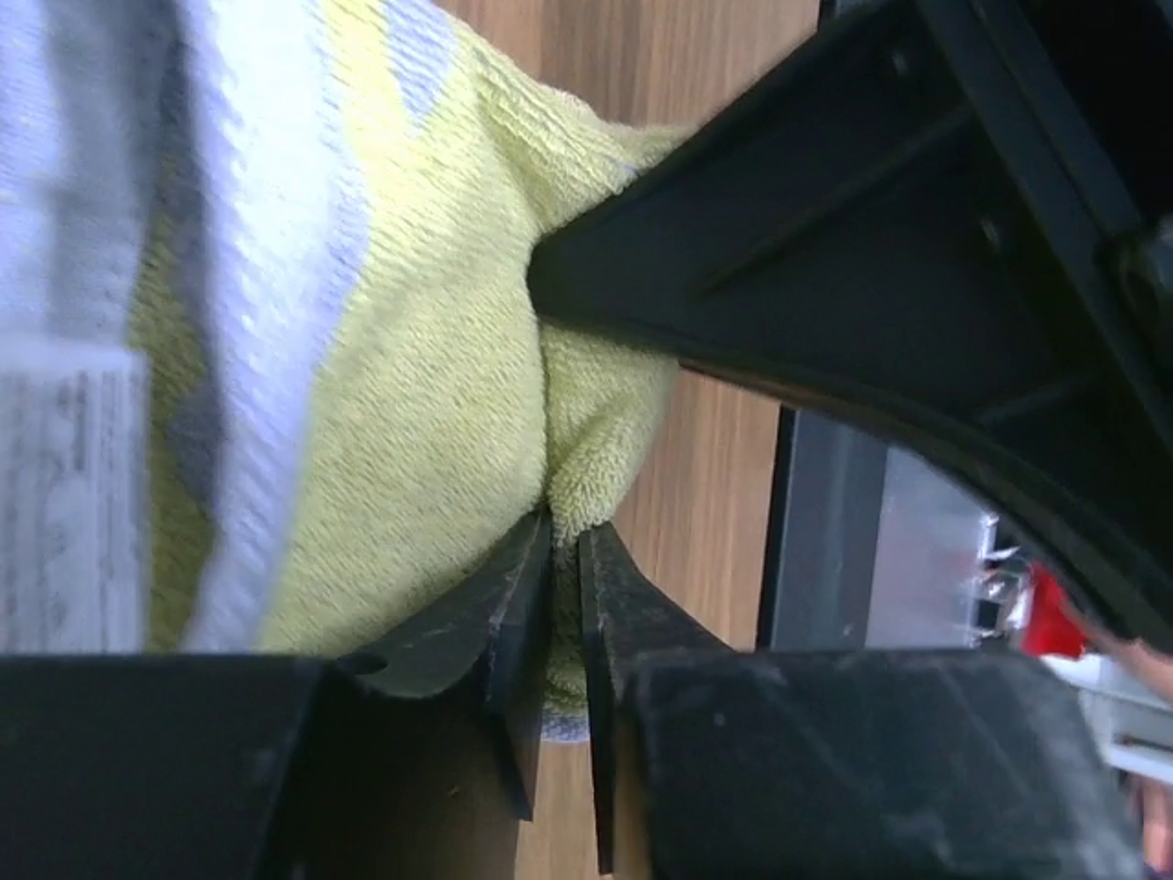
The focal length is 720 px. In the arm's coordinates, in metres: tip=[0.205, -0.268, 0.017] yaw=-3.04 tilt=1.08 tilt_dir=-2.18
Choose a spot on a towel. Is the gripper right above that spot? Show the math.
Towel: pixel (299, 197)
Spot straight below the gripper: (563, 528)
Offset right in the image ≈ -0.062 m
Offset up in the image ≈ 0.057 m
Image right, in the arm's axes = (cos(yaw), sin(yaw)) = (cos(-3.04), sin(-3.04)) = (-0.995, -0.101)
Image up, in the arm's axes = (-sin(yaw), cos(yaw)) = (0.101, -0.995)
Move = offset right · image right + offset up · image up = -0.062 · (-0.995, -0.101) + 0.057 · (0.101, -0.995) = (0.067, -0.050) m
Goal = tip + move = (0.205, -0.268) + (0.067, -0.050) = (0.272, -0.318) m
Length of the move = √(0.067² + (-0.050)²) = 0.084 m
Lined up (within 0.02 m)? 0.084 ≥ 0.02, so no
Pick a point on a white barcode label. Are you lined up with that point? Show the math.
White barcode label: pixel (76, 402)
Spot straight below the gripper: (563, 528)
Offset right in the image ≈ -0.084 m
Offset up in the image ≈ 0.034 m
Image right, in the arm's axes = (cos(yaw), sin(yaw)) = (cos(-3.04), sin(-3.04)) = (-0.995, -0.101)
Image up, in the arm's axes = (-sin(yaw), cos(yaw)) = (0.101, -0.995)
Move = offset right · image right + offset up · image up = -0.084 · (-0.995, -0.101) + 0.034 · (0.101, -0.995) = (0.087, -0.025) m
Goal = tip + move = (0.205, -0.268) + (0.087, -0.025) = (0.292, -0.293) m
Length of the move = √(0.087² + (-0.025)²) = 0.091 m
Lined up (within 0.02 m)? 0.091 ≥ 0.02, so no
